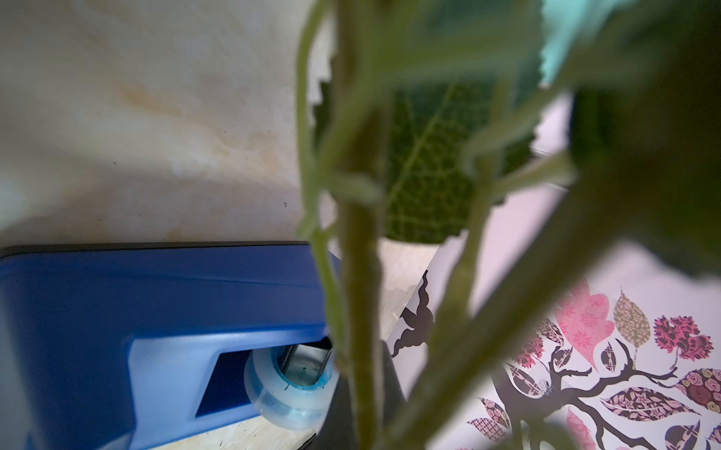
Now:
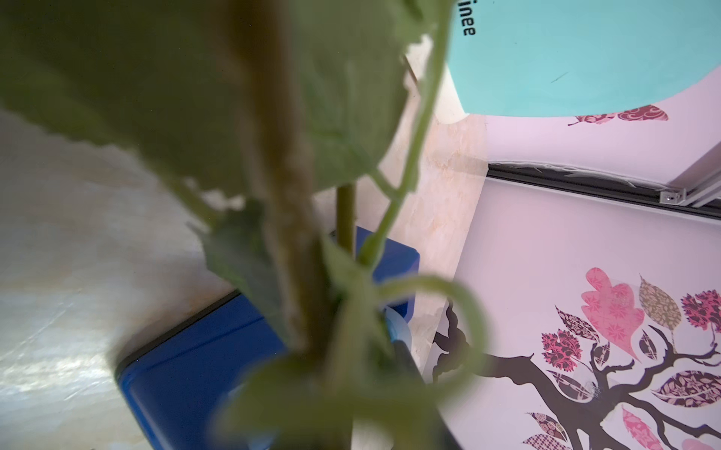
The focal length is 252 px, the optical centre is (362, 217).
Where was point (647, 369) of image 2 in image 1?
[602, 379]
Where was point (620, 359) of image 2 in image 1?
[579, 365]
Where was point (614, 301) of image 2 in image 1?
[587, 310]
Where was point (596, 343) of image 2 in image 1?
[559, 346]
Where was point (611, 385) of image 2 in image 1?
[563, 387]
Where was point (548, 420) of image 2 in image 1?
[495, 407]
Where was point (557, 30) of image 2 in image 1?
out of view
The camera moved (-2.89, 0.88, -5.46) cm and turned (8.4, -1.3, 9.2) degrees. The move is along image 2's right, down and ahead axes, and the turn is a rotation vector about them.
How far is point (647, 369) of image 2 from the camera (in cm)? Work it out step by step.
In image 1: (602, 379)
Lens distortion: small, but non-square pixels can throw off triangulation
Estimated depth ≈ 52.8 cm
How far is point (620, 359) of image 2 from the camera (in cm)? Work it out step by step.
In image 1: (579, 365)
Lens distortion: small, but non-square pixels can throw off triangulation
Estimated depth ≈ 55.0 cm
